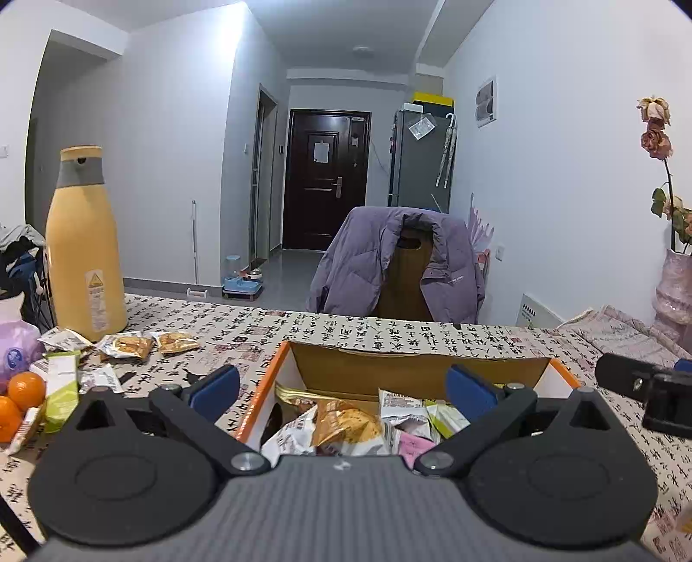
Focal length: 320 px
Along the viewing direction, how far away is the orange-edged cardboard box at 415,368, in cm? approx. 34.9 centimetres
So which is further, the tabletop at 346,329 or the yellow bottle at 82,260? the tabletop
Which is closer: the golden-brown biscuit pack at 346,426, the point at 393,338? the golden-brown biscuit pack at 346,426
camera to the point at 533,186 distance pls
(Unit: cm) approx. 135.9 centimetres
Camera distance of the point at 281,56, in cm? approx. 332.2 centimetres
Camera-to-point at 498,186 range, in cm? approx. 177.8 centimetres
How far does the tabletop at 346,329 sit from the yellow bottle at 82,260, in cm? approx. 45.6 centimetres
